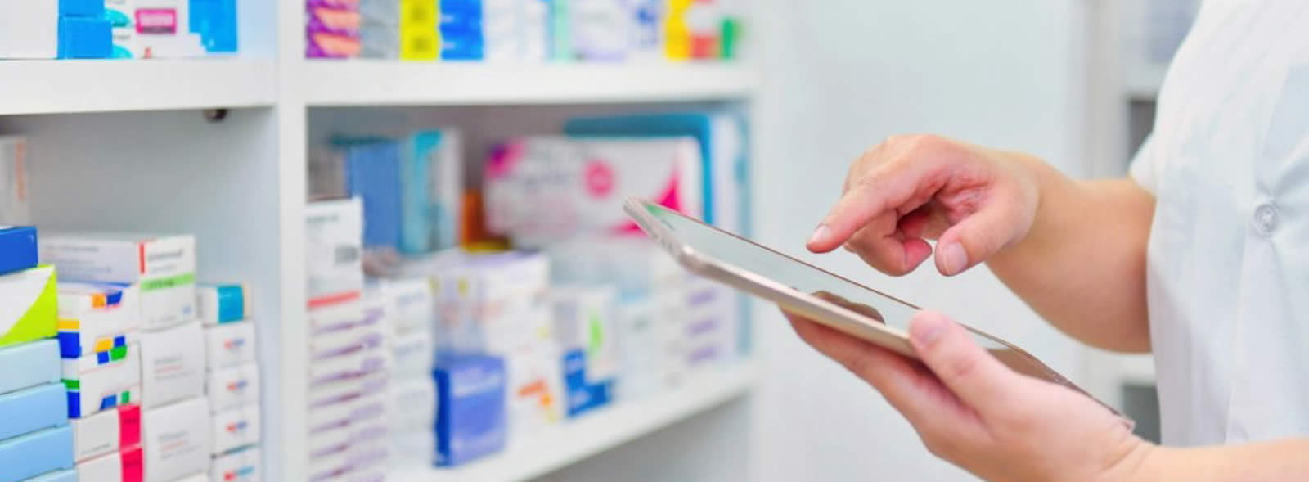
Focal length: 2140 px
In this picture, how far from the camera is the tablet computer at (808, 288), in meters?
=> 1.025m
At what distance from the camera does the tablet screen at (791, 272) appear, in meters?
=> 1.039m
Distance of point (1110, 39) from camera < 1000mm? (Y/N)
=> N
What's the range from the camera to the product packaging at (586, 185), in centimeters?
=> 159.4cm
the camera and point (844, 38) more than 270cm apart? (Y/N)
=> N
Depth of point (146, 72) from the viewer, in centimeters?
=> 110.2cm
